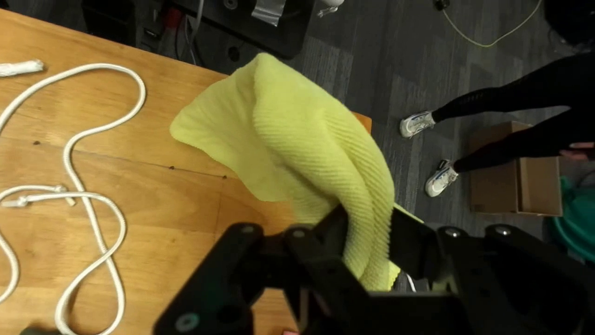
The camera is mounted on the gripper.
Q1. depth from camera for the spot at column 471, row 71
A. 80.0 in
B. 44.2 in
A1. A

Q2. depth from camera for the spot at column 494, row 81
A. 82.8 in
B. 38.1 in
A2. A

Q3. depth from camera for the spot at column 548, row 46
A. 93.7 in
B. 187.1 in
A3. A

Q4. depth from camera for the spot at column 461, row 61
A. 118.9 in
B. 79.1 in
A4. B

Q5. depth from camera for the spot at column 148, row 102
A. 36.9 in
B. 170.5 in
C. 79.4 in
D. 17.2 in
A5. D

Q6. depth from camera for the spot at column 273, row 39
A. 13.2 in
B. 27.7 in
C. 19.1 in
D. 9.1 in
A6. C

